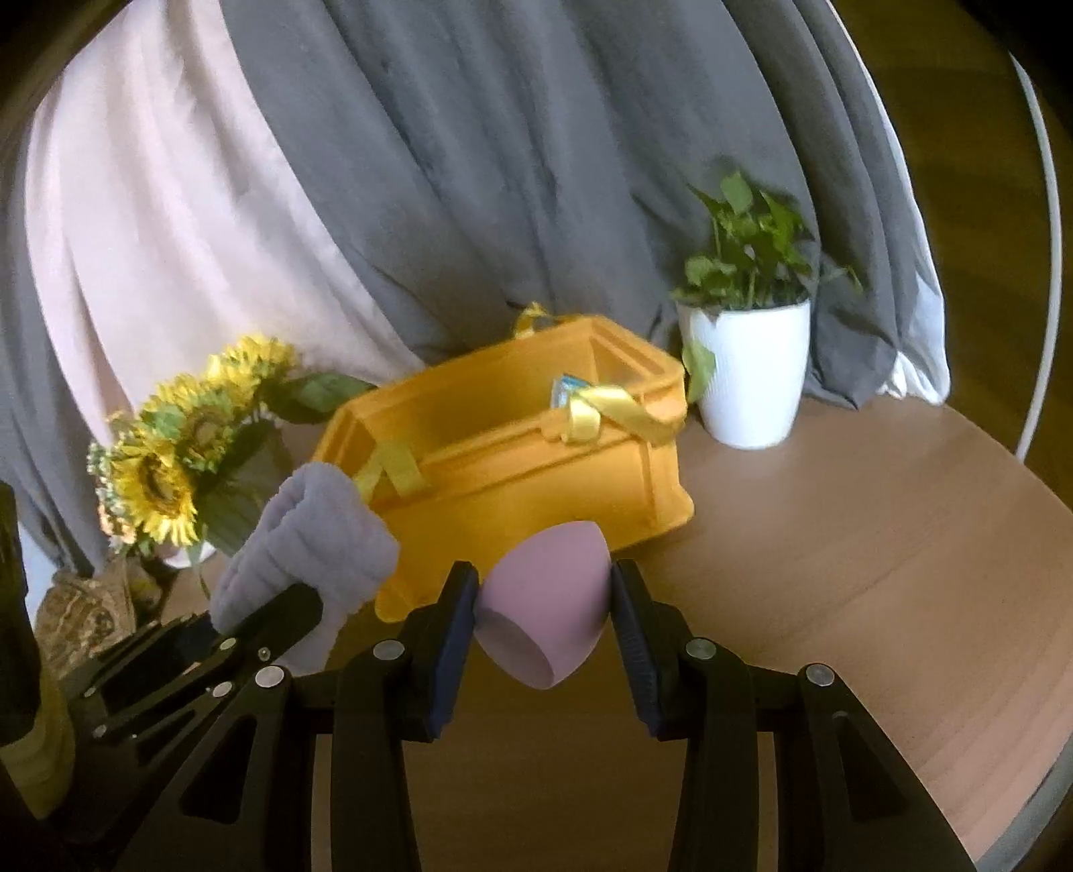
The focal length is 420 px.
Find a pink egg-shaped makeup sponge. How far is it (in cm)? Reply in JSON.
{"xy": [546, 604], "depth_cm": 9.6}
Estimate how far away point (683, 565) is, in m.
0.305
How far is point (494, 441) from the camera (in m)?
0.253
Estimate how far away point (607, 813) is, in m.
0.170
